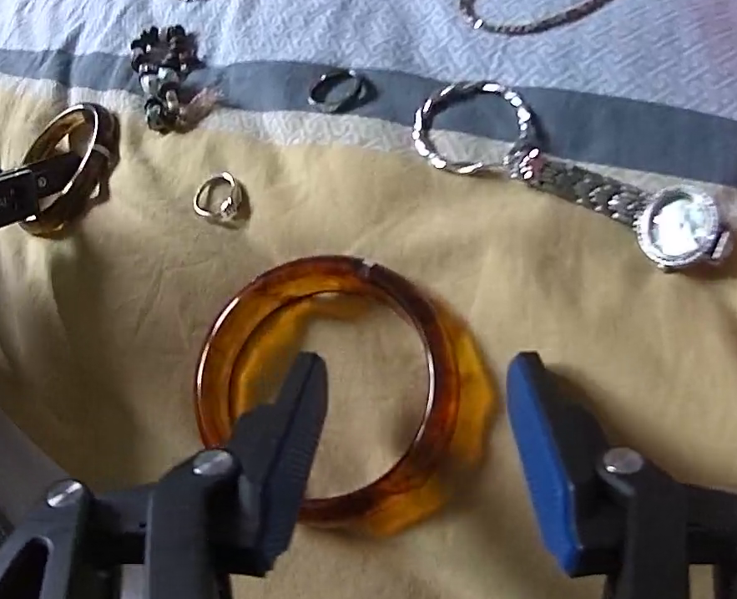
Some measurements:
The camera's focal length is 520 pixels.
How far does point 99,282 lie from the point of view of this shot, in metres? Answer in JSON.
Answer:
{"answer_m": 0.184}
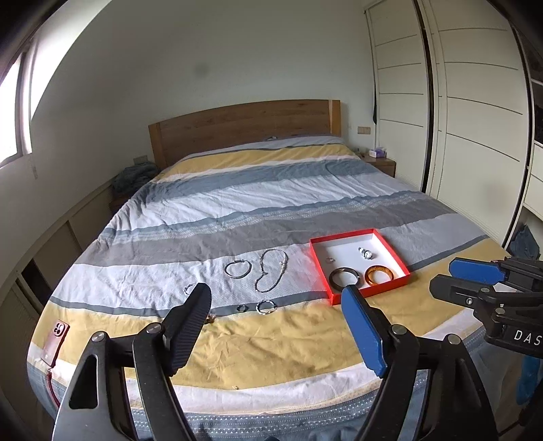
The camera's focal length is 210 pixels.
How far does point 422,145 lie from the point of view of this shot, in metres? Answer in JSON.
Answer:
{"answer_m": 1.387}
